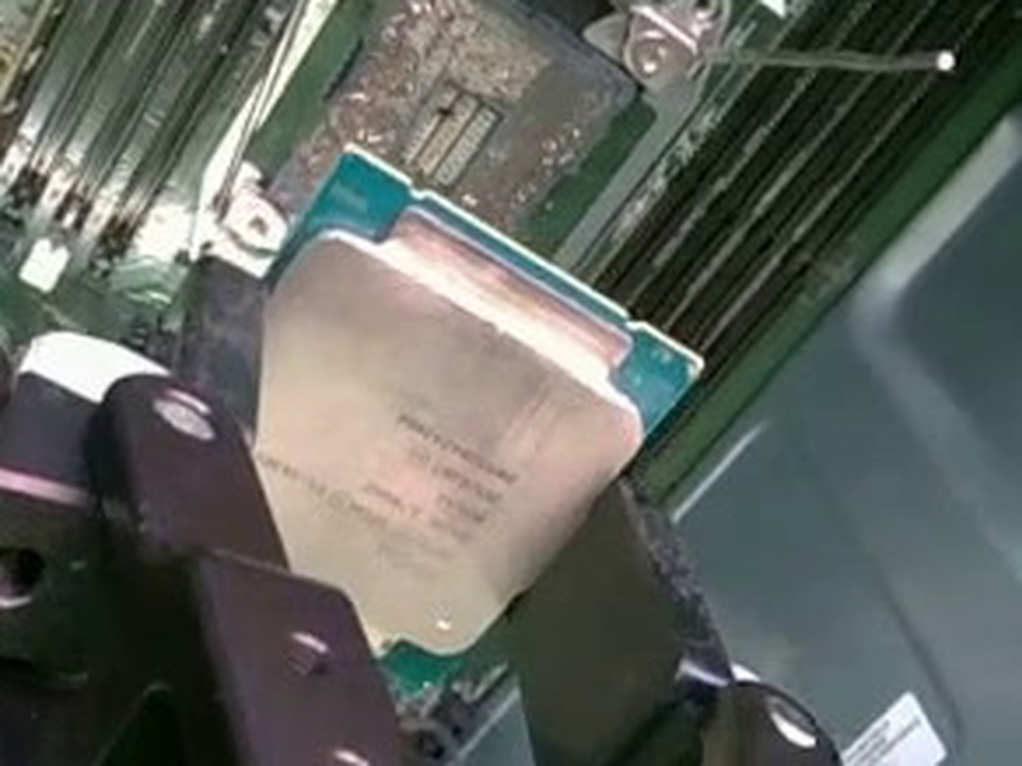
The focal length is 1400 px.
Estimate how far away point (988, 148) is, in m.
0.277
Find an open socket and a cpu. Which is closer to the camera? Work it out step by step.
Open socket: pixel (495, 57), depth ≈ 26.9 cm
Cpu: pixel (435, 424), depth ≈ 14.6 cm
Compare the depths: 14.6 < 26.9
Closer to the camera: cpu
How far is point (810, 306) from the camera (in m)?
0.296
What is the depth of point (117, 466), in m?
0.103
